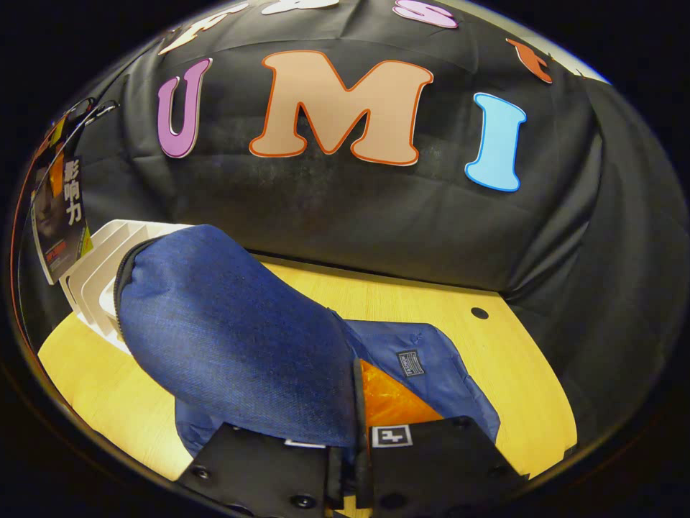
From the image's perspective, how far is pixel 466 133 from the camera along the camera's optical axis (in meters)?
0.400

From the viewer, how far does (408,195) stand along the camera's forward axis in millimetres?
495

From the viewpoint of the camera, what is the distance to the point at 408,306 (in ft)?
1.743

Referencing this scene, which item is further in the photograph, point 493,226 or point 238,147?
point 493,226

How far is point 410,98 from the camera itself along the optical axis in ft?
1.175

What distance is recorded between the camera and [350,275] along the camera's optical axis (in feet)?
2.068

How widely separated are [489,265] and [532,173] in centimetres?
33.7

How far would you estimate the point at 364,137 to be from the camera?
421mm

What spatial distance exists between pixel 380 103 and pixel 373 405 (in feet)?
1.716

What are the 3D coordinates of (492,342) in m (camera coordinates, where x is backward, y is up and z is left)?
(-0.432, -0.220, -0.347)

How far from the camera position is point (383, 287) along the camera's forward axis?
1.965 feet

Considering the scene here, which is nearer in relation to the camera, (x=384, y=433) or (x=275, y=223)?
(x=384, y=433)

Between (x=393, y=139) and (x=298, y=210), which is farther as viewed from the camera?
(x=298, y=210)

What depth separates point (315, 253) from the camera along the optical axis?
0.592 m

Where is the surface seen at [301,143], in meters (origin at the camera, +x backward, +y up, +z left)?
(-0.426, 0.275, 0.093)

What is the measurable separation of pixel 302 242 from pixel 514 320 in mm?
647

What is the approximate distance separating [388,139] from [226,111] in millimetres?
379
